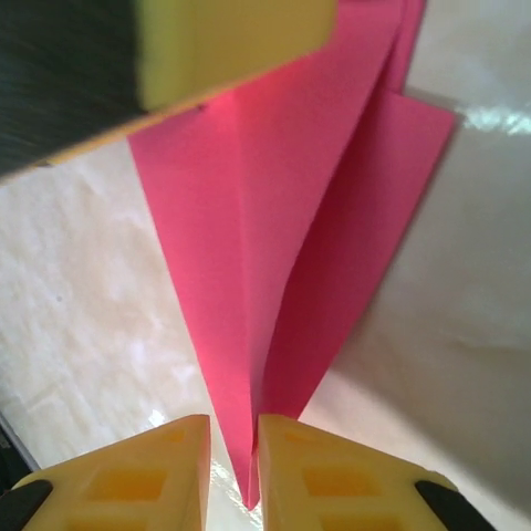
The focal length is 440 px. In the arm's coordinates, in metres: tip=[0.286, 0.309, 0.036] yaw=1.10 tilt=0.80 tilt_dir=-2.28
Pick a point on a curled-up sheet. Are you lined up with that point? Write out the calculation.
Curled-up sheet: pixel (260, 257)
Spot straight below the gripper: (294, 396)
Offset right in the picture ≈ -0.012 m
Offset up in the picture ≈ 0.033 m
Picture right, in the arm's axes = (cos(yaw), sin(yaw)) = (cos(1.10), sin(1.10)) = (0.454, 0.891)
Picture up, in the arm's axes = (-sin(yaw), cos(yaw)) = (-0.891, 0.454)
Move = offset right * picture right + offset up * picture up = -0.012 * (0.454, 0.891) + 0.033 * (-0.891, 0.454) = (-0.035, 0.004) m
Goal = tip + move = (0.286, 0.309) + (-0.035, 0.004) = (0.251, 0.313) m
Distance to move = sqrt((-0.035)^2 + 0.004^2) = 0.035 m
Lined up (within 0.02 m)? 0.035 >= 0.02, so no
